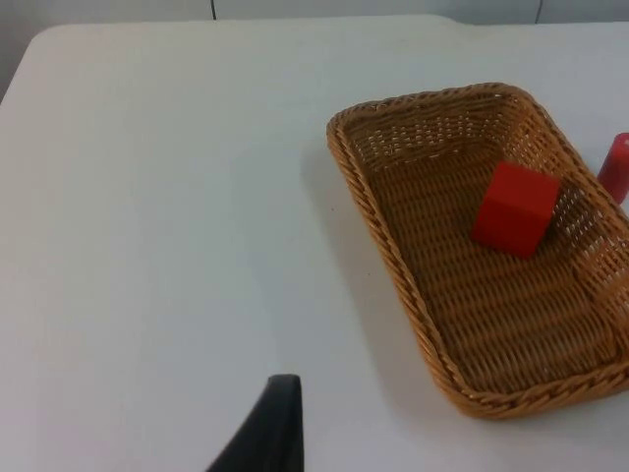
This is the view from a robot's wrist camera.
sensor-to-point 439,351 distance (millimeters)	379
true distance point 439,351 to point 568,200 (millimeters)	198
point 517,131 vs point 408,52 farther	point 408,52
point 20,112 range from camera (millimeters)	629
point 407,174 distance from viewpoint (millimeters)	553
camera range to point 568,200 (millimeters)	491
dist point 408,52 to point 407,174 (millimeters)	226
